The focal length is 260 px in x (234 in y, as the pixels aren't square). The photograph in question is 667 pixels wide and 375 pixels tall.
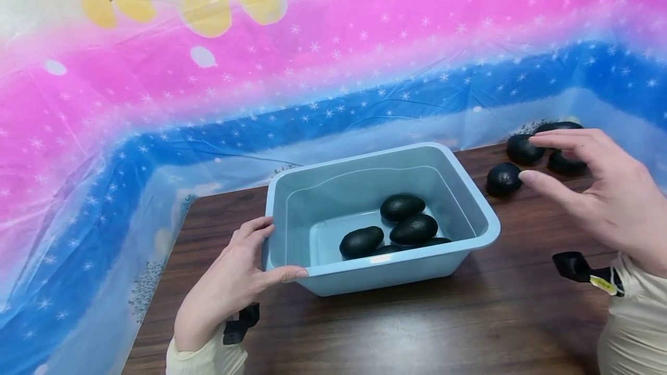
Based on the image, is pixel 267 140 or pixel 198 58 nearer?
pixel 198 58

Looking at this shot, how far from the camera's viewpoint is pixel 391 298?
18.20 inches

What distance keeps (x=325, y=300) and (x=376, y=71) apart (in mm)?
507

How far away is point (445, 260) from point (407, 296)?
116 mm

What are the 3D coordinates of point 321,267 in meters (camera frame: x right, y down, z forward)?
(-0.022, 0.110, 0.330)

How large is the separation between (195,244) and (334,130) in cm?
44.9

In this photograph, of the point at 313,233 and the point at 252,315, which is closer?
the point at 252,315

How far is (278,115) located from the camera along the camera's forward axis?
570mm

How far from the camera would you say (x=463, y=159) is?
61.7 cm

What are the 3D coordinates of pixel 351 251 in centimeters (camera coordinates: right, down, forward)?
(2.4, 12.8, 48.1)

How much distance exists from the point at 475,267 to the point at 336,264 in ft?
0.95

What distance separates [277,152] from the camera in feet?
2.12

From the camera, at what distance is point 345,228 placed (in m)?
0.57

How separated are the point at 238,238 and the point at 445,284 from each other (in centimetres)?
36.2

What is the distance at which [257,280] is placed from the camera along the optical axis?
0.30 metres

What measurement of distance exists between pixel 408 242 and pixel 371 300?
0.13 metres

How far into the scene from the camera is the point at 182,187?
2.332 ft

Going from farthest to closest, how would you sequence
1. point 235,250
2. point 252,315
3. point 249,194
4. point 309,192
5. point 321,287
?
point 249,194, point 309,192, point 321,287, point 252,315, point 235,250

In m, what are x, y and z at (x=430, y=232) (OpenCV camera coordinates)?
(0.166, 0.086, 0.472)

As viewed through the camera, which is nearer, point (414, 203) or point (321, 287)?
point (321, 287)

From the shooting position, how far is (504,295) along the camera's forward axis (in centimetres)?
43.1

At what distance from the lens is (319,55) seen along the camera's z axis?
494 mm

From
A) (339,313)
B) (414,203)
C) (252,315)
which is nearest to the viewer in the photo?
(252,315)
